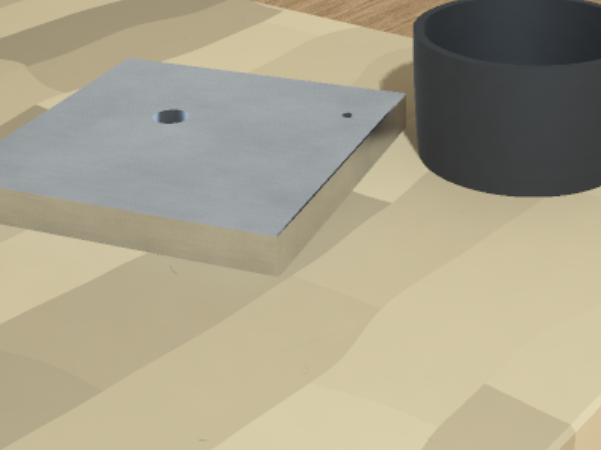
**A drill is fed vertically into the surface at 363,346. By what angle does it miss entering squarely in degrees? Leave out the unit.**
0

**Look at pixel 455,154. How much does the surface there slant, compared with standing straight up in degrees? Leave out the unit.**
4

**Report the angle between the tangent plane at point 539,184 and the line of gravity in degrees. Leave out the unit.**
5

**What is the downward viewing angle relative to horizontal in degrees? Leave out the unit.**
28

